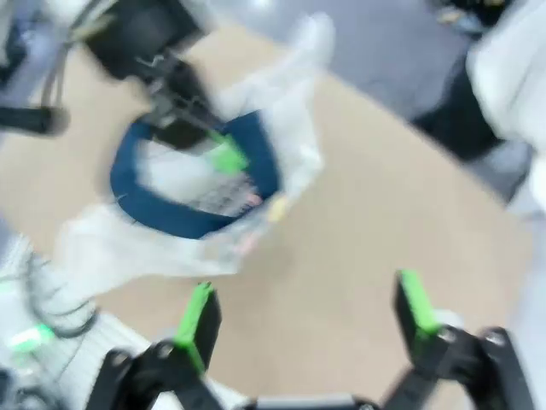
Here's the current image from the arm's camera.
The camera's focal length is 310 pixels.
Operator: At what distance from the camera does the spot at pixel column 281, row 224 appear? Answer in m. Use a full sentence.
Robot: In camera coordinates, the spot at pixel column 281, row 224 has a depth of 0.522 metres.
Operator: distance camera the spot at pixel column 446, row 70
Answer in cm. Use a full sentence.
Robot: The spot at pixel column 446, row 70 is at a depth of 169.2 centimetres.
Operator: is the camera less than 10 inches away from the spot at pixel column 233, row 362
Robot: Nope.
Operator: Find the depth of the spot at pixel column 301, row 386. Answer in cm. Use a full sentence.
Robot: Looking through the camera, the spot at pixel column 301, row 386 is about 49.2 centimetres away.
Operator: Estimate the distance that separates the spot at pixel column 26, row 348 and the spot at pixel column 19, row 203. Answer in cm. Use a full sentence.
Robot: From the spot at pixel column 26, row 348 to the spot at pixel column 19, row 203 it is 36.8 centimetres.
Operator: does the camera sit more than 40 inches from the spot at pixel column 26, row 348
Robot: Nope.
